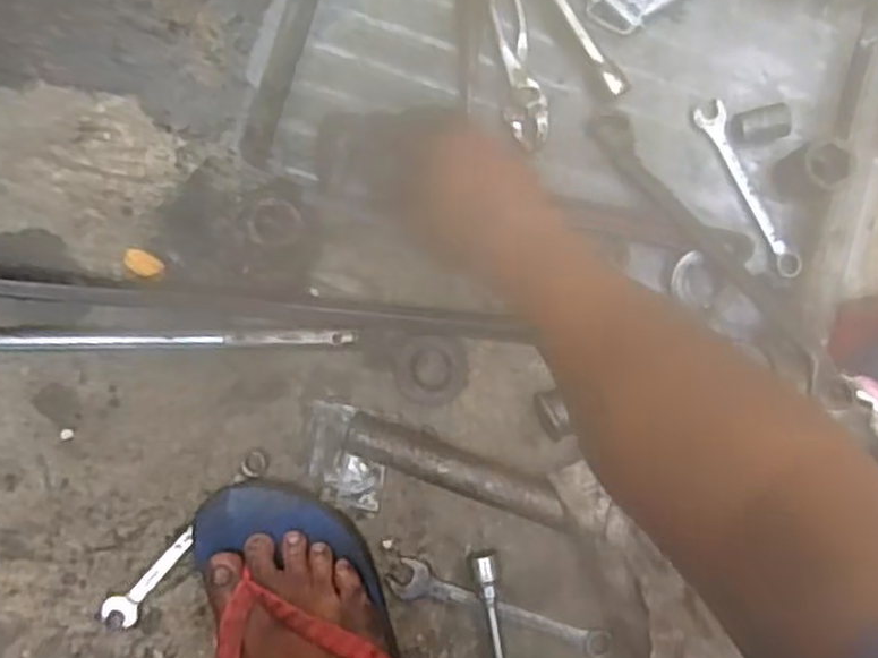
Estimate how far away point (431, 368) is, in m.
0.64
